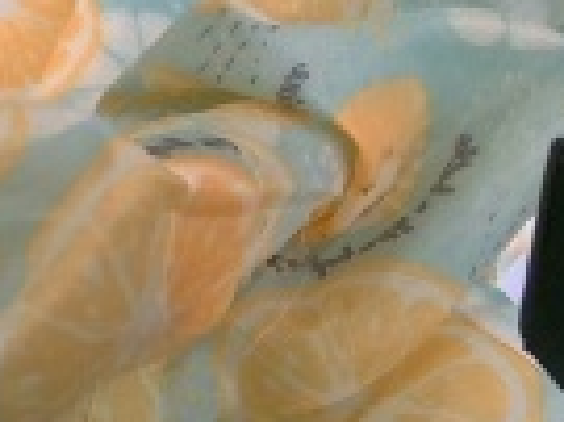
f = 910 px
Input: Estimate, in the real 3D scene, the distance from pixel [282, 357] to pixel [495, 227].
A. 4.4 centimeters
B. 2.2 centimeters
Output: A
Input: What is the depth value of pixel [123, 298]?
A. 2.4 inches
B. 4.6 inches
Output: B
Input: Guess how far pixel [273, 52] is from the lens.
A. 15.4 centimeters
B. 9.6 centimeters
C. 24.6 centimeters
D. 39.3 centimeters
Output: A
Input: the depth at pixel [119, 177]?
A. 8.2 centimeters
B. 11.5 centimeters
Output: B
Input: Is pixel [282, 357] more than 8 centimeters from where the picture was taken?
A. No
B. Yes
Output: B
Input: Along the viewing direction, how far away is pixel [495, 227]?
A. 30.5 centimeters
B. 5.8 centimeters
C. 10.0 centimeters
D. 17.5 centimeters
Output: D
